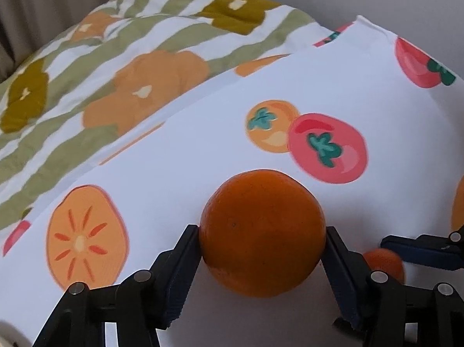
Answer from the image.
- Suppose an object were set at the exact midpoint of the large orange fruit seen at column 262, row 236 and the small orange seen at column 380, row 259. Would it show up left of the large orange fruit seen at column 262, row 236 in the image? Format: JSON
- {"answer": "no"}
- If a grasp were aimed at the exact centre of this view, on which side of the small orange seen at column 380, row 259 would the gripper close, left or right? Format: JSON
- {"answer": "left"}
